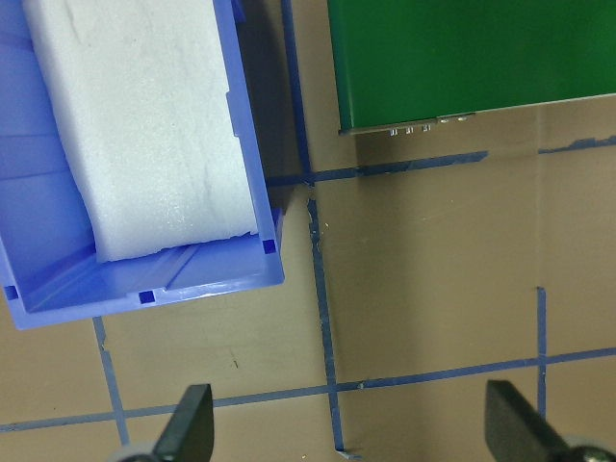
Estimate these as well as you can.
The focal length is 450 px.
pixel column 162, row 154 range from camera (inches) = 16.2
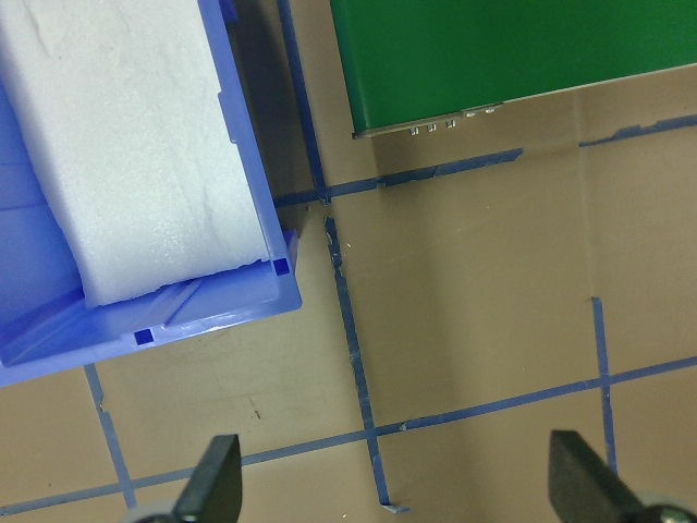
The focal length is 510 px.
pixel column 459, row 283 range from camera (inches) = 18.7
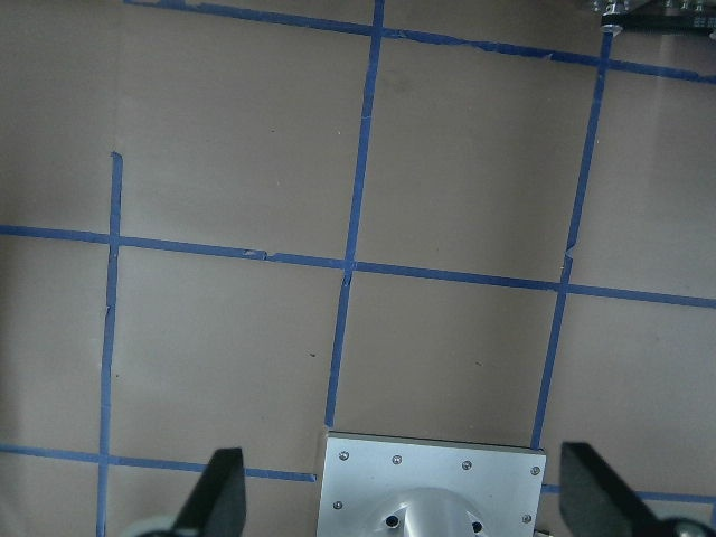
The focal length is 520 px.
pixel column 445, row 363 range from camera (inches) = 22.6
